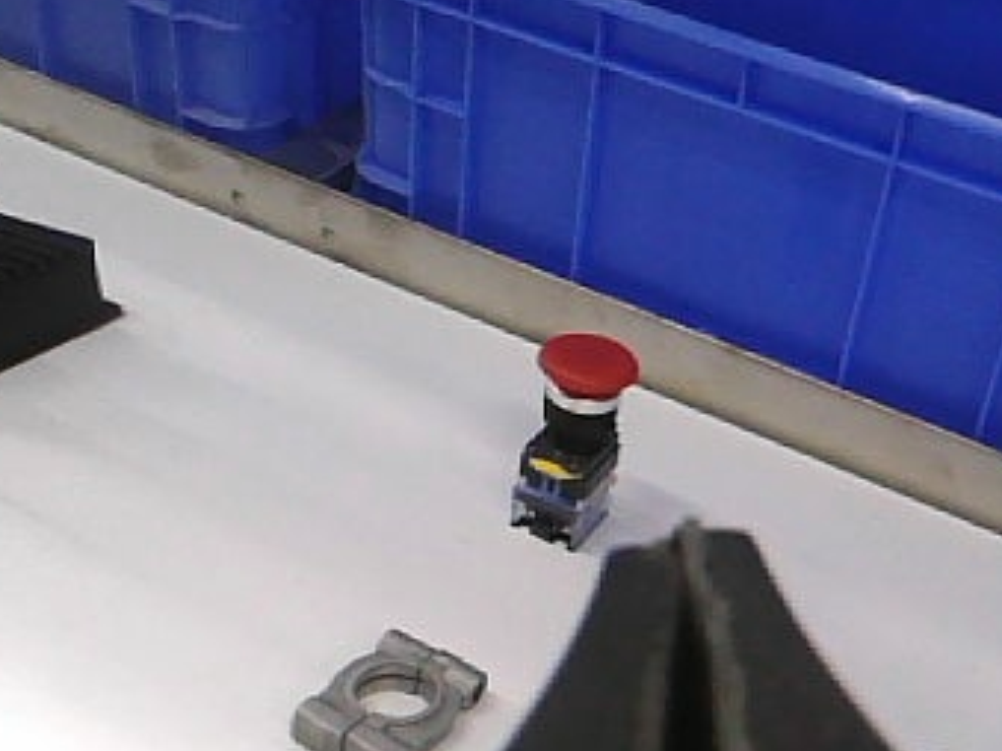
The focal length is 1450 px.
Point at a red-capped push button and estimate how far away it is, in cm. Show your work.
Location: (589, 365)
Edge pixels: (542, 368), (639, 368)
Span in pixels = 639 - 542 = 97 px
Physical span: about 3.7 cm
Depth = focal length * physical span / span in pixels = 1450 * 3.7 / 97 = 55.3 cm
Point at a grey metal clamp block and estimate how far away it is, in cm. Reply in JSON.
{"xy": [379, 743], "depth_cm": 44.4}
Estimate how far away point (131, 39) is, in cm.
75.6
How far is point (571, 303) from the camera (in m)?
0.69
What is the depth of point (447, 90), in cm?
67.6
